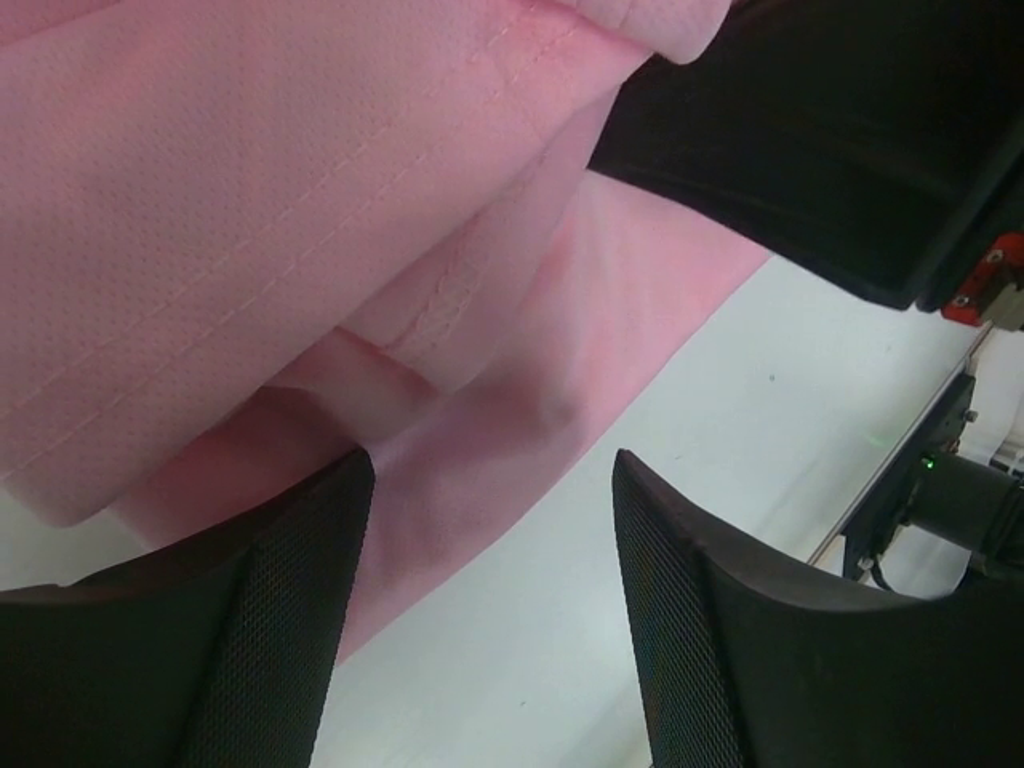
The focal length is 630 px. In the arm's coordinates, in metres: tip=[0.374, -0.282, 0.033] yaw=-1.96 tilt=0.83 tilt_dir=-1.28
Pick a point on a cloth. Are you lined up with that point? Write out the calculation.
Cloth: at (308, 231)
Going straight down, the gripper lands at: (443, 433)
Gap right in the image ≈ -0.044 m
Gap up in the image ≈ 0.059 m
Image right, in the arm's axes = (cos(yaw), sin(yaw)) = (cos(-1.96), sin(-1.96)) = (-0.379, -0.925)
Image up, in the arm's axes = (-sin(yaw), cos(yaw)) = (0.925, -0.379)
Move = gap right × image right + gap up × image up = -0.044 × (-0.379, -0.925) + 0.059 × (0.925, -0.379) = (0.071, 0.018) m
New position = tip + move = (0.374, -0.282) + (0.071, 0.018) = (0.445, -0.264) m
Length of the move = √(0.071² + 0.018²) = 0.073 m
Lined up (within 0.02 m)? 0.073 ≥ 0.02, so no
